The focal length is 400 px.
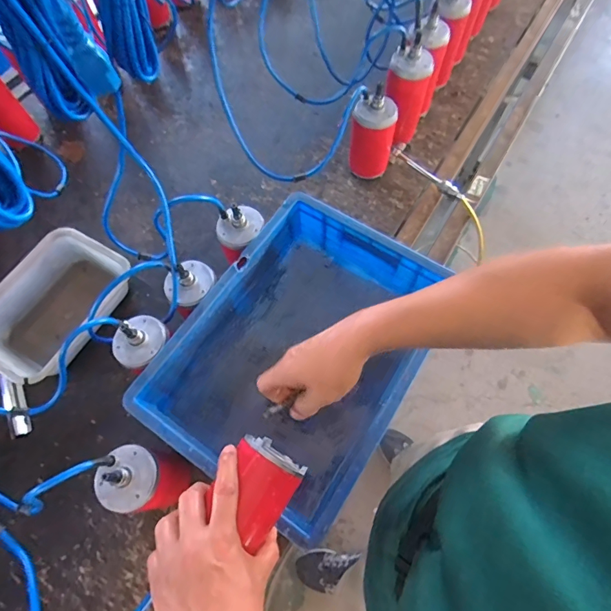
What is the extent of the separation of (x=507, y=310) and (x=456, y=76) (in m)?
0.777

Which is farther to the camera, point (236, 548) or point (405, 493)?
point (405, 493)

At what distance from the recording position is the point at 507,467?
0.329 meters

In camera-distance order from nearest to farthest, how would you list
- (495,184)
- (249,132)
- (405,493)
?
(405,493) < (249,132) < (495,184)

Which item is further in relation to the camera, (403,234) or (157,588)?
(403,234)

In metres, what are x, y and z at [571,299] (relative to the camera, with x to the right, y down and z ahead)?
(0.235, -0.005, 0.353)

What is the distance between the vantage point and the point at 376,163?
794 mm

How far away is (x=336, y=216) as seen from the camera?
1.995ft

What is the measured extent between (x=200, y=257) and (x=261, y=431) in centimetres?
33.9

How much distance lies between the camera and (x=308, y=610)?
1148 millimetres

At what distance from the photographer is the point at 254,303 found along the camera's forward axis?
2.099ft

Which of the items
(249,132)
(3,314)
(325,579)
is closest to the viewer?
(3,314)

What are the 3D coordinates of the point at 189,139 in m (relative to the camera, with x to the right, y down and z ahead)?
(-0.247, -0.354, 0.853)

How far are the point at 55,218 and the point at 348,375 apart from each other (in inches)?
27.81

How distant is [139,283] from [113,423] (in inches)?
9.63

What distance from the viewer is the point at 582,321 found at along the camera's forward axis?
1.197 feet

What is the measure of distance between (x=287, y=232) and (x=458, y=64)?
0.650 m

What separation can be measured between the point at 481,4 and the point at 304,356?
2.966 feet

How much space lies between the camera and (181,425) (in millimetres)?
569

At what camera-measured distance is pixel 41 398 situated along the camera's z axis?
2.064ft

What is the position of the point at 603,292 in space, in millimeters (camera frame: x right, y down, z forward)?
(255, -11, 342)

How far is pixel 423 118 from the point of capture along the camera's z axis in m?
0.852
